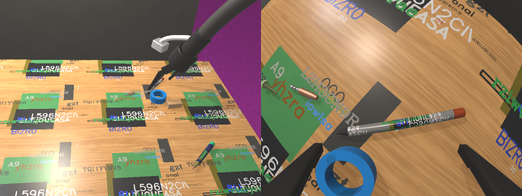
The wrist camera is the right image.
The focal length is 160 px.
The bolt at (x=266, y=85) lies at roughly 13.3 centimeters from the camera.
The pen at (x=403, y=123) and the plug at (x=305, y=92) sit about 9.1 centimeters from each other.
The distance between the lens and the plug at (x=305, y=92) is 13.1 centimeters.
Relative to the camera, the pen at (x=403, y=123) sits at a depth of 12.5 centimeters.
